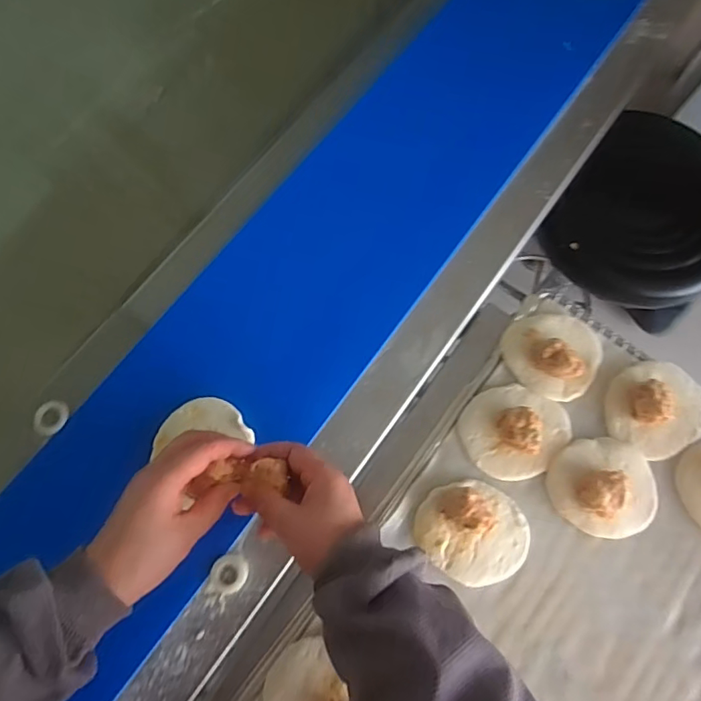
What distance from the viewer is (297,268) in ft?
1.798

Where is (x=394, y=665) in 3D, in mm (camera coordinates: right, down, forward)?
(28, 190, 325)

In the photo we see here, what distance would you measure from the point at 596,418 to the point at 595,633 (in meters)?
0.191

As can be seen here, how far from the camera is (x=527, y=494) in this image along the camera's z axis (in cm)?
49.5

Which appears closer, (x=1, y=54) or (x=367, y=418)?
(x=367, y=418)

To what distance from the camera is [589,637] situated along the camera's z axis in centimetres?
47.4

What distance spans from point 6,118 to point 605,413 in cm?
212.6

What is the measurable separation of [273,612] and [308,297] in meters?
0.302

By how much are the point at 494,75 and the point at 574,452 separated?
42.0 cm

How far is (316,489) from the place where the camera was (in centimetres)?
40.2

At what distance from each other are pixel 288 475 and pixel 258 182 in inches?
13.25

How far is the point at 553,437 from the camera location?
49.9cm

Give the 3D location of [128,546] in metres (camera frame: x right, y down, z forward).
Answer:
(-0.155, 0.136, 0.373)

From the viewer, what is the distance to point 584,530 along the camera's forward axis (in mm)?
483

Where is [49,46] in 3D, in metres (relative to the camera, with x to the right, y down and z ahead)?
(-0.979, -0.993, 1.621)

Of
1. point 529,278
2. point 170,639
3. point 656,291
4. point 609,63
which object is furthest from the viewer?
point 529,278

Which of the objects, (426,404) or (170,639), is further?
(426,404)

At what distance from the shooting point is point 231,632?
18.57 inches

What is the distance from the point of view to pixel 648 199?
2.382 feet

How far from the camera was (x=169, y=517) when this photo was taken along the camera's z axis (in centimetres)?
38.8

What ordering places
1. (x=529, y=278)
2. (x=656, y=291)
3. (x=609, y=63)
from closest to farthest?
(x=609, y=63), (x=656, y=291), (x=529, y=278)

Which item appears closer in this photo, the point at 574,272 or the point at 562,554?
the point at 562,554

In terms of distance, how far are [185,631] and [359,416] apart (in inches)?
9.38
